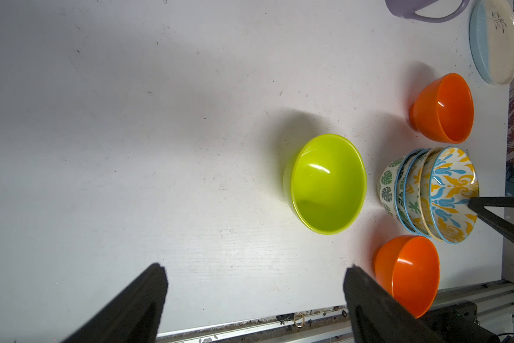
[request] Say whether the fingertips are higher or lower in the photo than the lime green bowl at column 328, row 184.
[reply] In the photo, the fingertips appear lower than the lime green bowl at column 328, row 184.
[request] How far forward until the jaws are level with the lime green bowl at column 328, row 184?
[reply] Roughly 0.174m ahead of the tips.
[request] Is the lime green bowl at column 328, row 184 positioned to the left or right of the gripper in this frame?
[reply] I'm going with right.
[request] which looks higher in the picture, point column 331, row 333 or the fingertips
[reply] The fingertips are higher in the picture.
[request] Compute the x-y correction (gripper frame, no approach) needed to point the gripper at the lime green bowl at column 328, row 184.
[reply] Go 0.099m to the right and 0.066m down.
